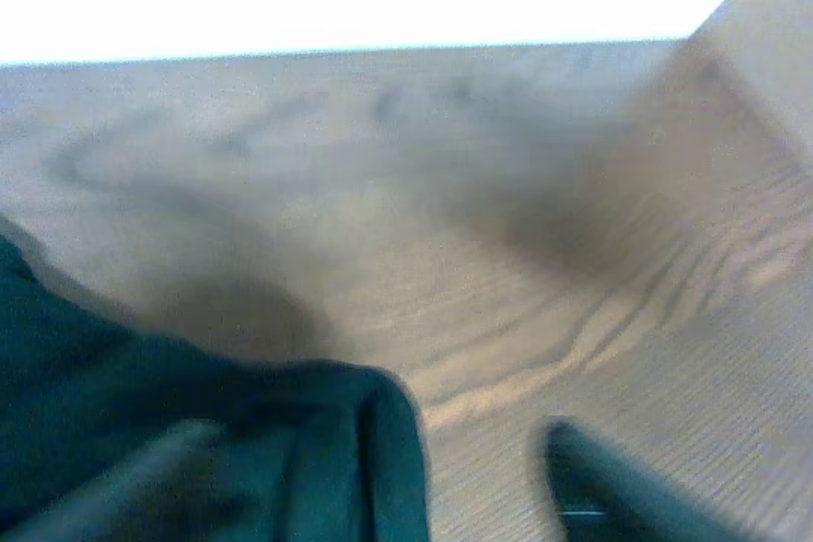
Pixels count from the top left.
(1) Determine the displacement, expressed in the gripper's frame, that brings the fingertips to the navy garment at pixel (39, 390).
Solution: In the end effector's frame, the offset from the fingertips to the navy garment at pixel (39, 390) is 0.174 metres left, 0.091 metres down and 0.124 metres forward.
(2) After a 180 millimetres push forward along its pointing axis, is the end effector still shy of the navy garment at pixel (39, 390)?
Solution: No.
